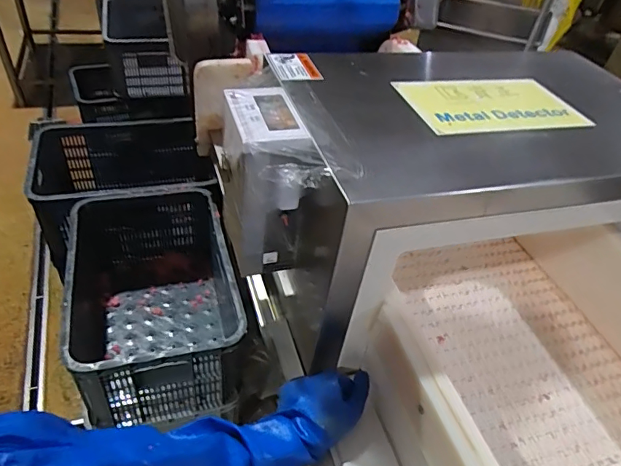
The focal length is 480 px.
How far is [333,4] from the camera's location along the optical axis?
1306 mm

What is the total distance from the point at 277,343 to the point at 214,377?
33.0cm

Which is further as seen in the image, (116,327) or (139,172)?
(139,172)

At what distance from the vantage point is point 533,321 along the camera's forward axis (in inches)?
32.35

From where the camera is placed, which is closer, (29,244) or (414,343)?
(414,343)

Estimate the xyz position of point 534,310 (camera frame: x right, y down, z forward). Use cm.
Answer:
(38.8, 13.5, 84.0)

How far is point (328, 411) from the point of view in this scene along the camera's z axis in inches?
23.79

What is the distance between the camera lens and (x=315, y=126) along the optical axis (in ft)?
1.884

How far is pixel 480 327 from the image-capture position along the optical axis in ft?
2.599

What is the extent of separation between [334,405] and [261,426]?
0.312 feet

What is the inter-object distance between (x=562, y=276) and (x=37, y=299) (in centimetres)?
179.4

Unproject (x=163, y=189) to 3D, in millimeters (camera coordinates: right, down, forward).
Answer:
(-386, -114, 1245)

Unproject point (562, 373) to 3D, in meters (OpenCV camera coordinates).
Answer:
(0.391, 0.218, 0.750)

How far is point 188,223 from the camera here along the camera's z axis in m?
1.367

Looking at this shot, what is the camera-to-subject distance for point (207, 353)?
3.095ft

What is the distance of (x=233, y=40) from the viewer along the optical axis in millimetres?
1335

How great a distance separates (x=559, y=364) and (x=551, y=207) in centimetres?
31.7

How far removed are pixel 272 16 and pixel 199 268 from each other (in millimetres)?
745

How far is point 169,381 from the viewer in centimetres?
97.7

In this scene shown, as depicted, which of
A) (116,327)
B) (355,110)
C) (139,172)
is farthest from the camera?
(139,172)

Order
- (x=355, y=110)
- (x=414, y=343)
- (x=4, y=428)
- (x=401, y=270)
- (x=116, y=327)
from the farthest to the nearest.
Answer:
(x=116, y=327) → (x=401, y=270) → (x=355, y=110) → (x=414, y=343) → (x=4, y=428)

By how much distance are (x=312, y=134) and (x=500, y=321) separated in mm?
478

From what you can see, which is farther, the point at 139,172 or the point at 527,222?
the point at 139,172
